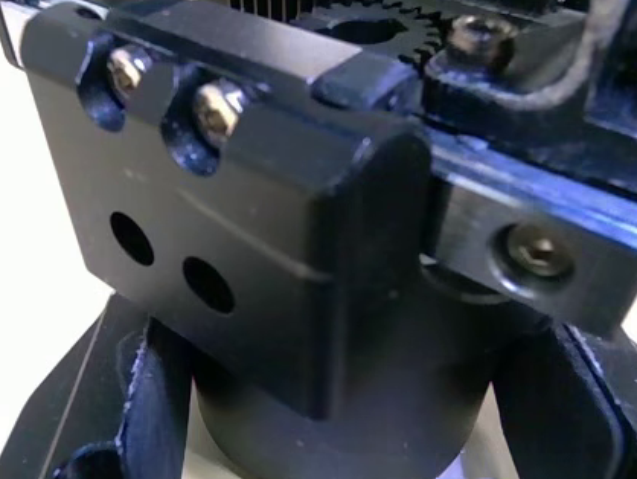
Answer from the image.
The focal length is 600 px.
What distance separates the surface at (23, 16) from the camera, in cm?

The surface at (23, 16) sits about 6.1 centimeters away.

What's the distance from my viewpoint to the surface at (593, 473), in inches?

The camera is 2.5 inches from the surface at (593, 473).

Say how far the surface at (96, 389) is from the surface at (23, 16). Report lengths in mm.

Approximately 40 millimeters.

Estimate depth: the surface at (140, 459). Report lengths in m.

Approximately 0.062 meters.

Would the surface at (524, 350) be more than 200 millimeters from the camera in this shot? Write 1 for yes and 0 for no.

0

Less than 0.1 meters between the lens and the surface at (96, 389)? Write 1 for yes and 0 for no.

1

